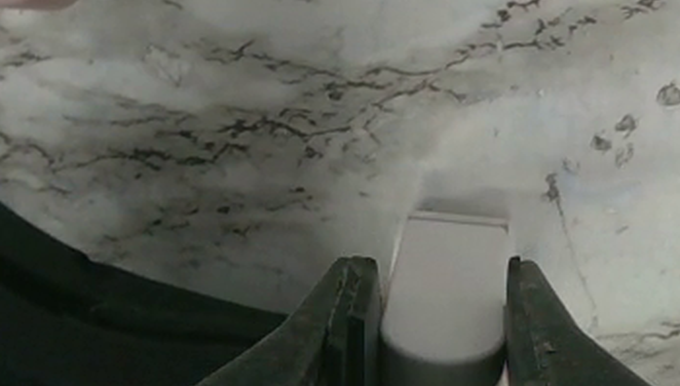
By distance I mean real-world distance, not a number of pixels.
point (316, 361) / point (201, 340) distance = 4in.
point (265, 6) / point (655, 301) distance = 5in.
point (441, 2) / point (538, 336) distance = 4in.
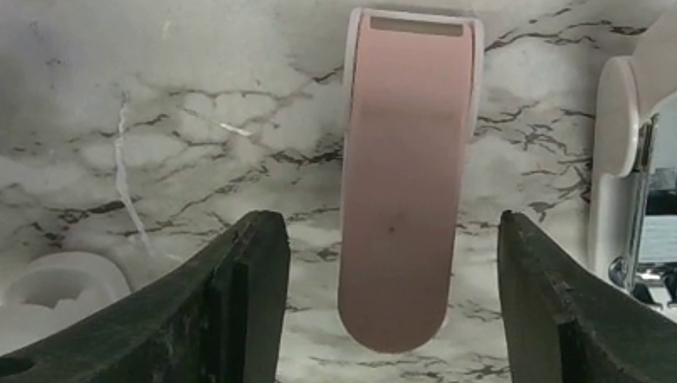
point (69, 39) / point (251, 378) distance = 4in.
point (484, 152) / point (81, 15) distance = 4in.
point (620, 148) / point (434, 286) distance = 2in.
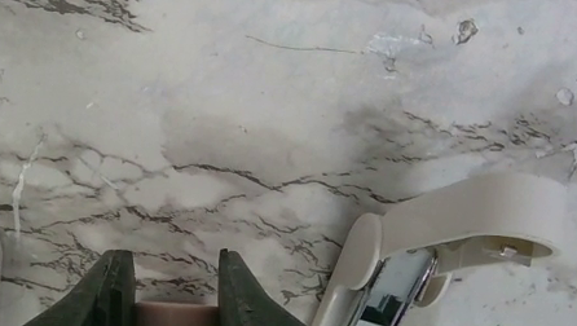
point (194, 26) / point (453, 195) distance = 4in.
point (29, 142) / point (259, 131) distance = 3in.
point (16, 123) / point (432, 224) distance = 5in.
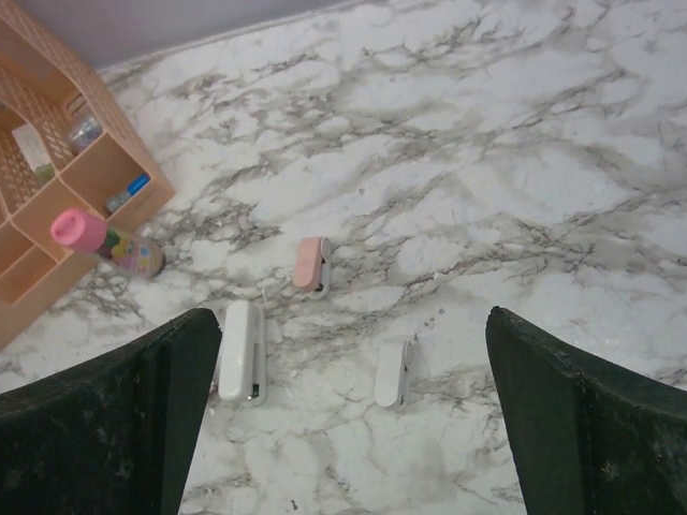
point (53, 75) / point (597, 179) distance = 30in.
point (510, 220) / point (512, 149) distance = 3in.
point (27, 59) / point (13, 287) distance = 13in.
